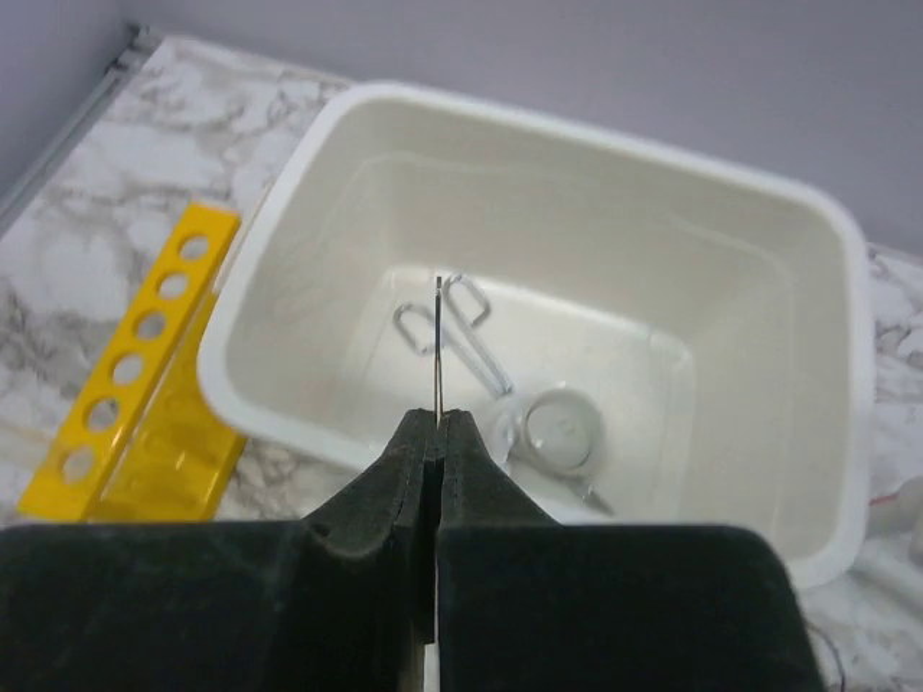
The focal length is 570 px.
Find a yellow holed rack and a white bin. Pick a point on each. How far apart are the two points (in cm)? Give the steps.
Yellow holed rack: at (159, 469), depth: about 41.0 cm
White bin: at (684, 287), depth: about 42.5 cm
Difference in the image plane: about 41.1 cm
Depth difference = 42.5 - 41.0 = 1.5 cm
Distance = sqrt(difference in the image plane^2 + depth difference^2) = sqrt(41.1^2 + 1.5^2) = 41.1 cm
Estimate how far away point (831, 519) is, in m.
0.261
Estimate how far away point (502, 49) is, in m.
0.497
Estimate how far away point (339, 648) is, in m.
0.050
